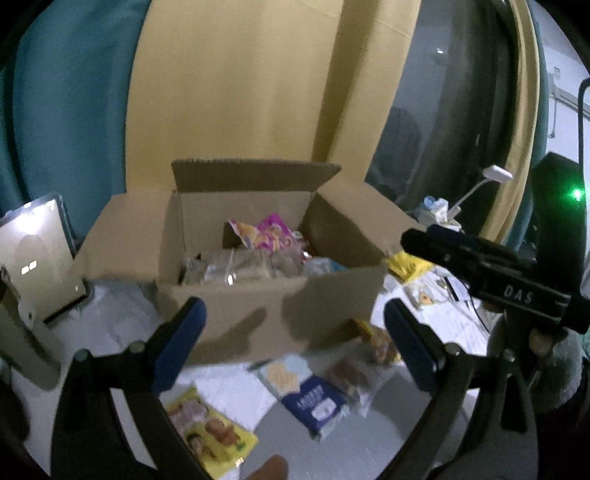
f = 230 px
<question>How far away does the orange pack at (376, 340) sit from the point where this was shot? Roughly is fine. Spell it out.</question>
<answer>twenty-five centimetres</answer>
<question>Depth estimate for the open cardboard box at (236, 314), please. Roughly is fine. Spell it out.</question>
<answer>twenty centimetres</answer>
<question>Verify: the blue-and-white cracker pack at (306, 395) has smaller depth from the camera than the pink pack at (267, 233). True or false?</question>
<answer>true</answer>
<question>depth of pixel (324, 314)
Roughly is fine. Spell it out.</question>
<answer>twenty-five centimetres</answer>
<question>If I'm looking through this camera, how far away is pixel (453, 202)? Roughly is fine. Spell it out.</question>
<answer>ninety-three centimetres</answer>
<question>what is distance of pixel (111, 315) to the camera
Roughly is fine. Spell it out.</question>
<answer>twenty-four centimetres</answer>
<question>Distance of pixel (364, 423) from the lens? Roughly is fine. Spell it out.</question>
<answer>twenty centimetres</answer>
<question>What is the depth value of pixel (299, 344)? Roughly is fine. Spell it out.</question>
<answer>twenty-five centimetres</answer>
